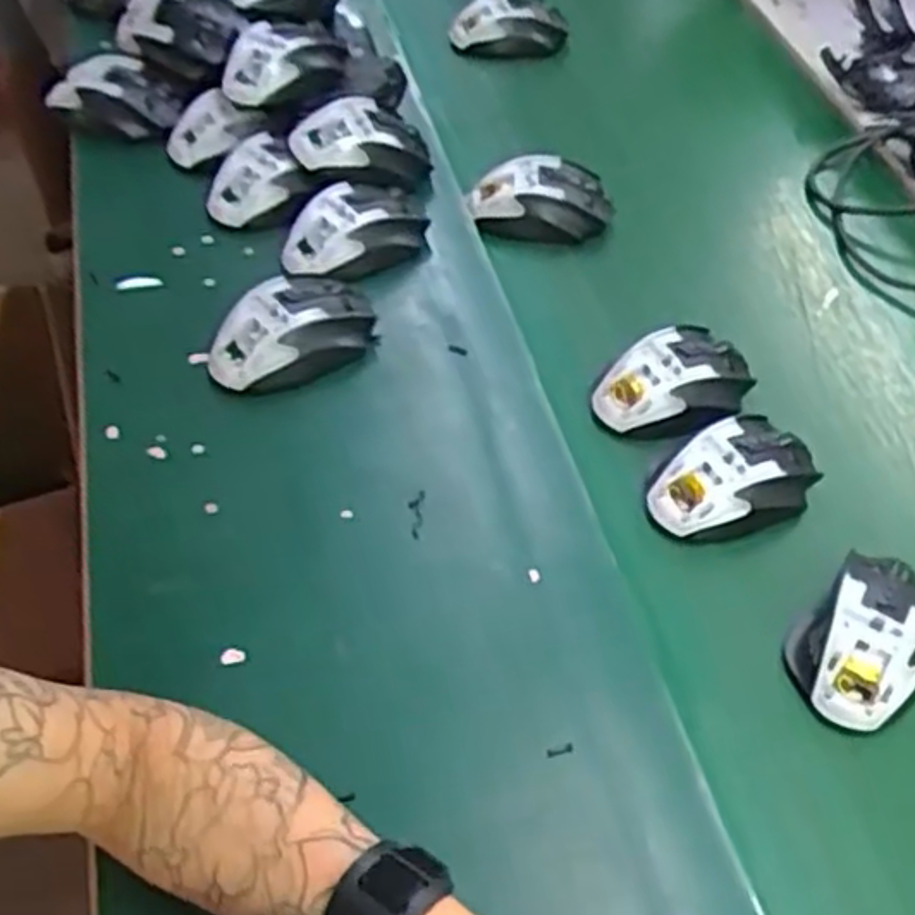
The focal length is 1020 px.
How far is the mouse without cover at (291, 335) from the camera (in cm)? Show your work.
Endpoints: (206, 371), (365, 297)
True size ≈ 11.9 cm
Size in pixels = √((365 − 206)² + (371 − 297)²) = 175 px
Distance = focal length × true size / size in pixels = 1020 × 11.9 / 175 = 69.4 cm
